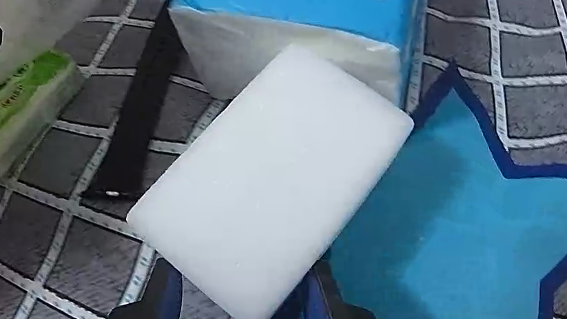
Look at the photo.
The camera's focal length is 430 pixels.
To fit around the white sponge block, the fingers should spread 4.7 cm.
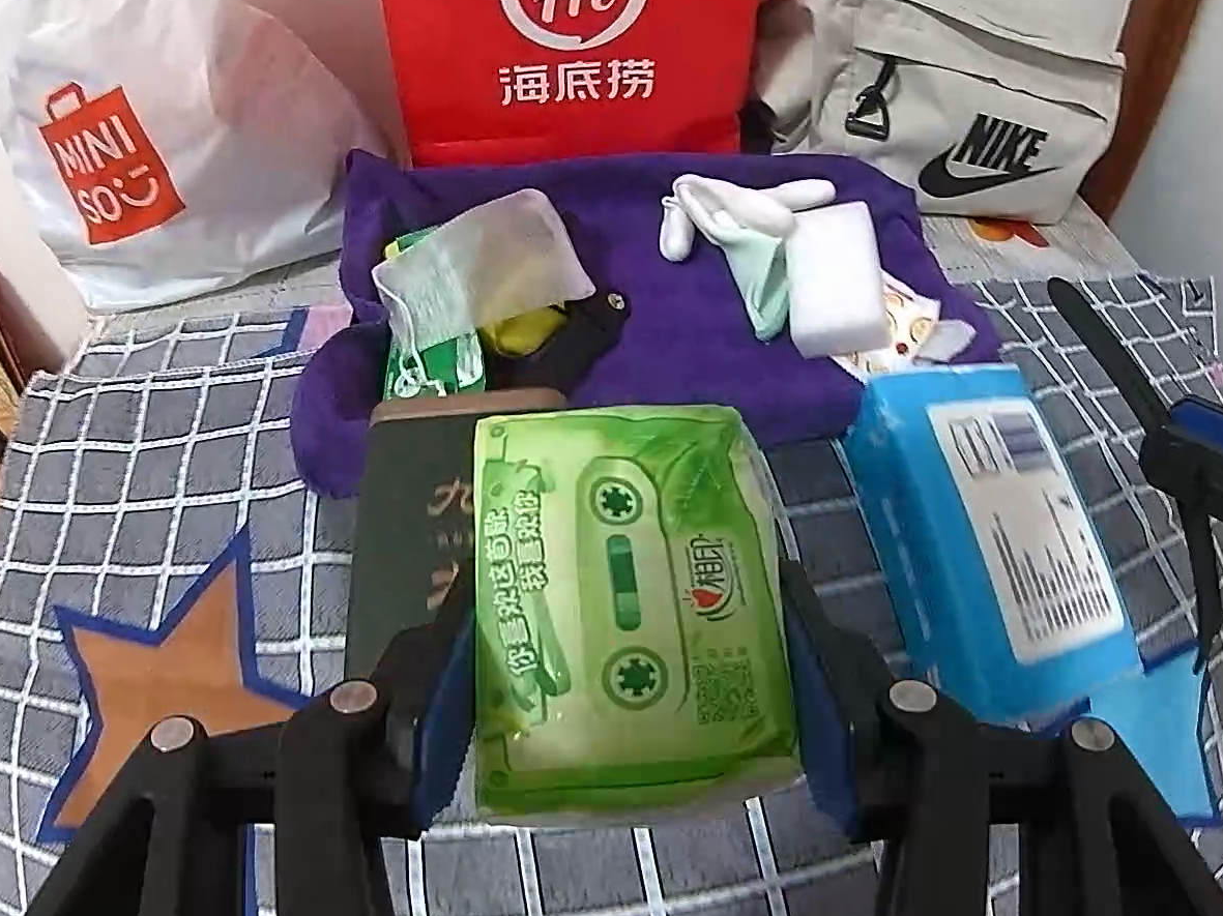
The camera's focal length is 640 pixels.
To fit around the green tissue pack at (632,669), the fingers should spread 5.2 cm.
